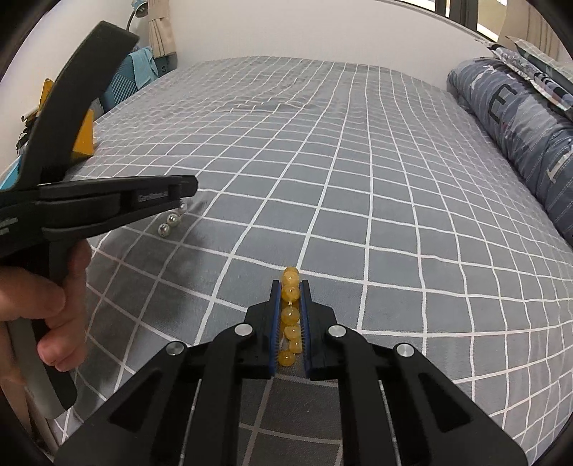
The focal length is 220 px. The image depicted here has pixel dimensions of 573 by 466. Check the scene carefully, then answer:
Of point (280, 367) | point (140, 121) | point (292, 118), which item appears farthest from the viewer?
point (140, 121)

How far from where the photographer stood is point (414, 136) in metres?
0.38

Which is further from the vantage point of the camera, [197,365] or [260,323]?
[260,323]

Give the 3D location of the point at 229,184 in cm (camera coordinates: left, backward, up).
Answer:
(6.7, -22.5, 5.3)

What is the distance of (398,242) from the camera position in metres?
0.18

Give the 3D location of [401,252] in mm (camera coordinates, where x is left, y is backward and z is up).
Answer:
(-91, -170, -16)

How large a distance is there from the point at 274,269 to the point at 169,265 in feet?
0.27

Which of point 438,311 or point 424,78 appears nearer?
point 438,311

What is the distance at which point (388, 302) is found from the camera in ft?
0.46

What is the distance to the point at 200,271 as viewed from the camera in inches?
5.92

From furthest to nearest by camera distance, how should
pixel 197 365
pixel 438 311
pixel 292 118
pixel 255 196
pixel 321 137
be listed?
pixel 292 118, pixel 321 137, pixel 255 196, pixel 438 311, pixel 197 365

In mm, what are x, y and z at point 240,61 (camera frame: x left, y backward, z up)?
(236, -746, 770)

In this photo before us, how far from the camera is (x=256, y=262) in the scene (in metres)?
0.16

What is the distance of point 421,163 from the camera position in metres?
0.29

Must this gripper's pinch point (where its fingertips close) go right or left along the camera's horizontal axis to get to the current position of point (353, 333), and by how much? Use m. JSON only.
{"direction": "right", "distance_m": 0.022}

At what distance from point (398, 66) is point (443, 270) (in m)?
0.99

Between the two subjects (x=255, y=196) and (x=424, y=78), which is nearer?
(x=255, y=196)

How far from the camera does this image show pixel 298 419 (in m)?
0.09

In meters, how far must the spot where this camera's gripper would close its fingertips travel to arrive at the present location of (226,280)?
0.05

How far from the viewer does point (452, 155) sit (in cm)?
34.0

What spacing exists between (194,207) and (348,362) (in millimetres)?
189

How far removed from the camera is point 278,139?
1.019ft

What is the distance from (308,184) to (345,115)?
297 millimetres

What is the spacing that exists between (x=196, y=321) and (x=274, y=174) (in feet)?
0.57

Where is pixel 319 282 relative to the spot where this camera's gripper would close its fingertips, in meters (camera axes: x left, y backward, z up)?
(-0.018, -0.021, 0.003)

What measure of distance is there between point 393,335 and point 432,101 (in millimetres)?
818

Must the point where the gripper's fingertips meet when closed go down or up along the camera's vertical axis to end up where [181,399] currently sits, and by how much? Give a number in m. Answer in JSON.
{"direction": "down", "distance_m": 0.017}
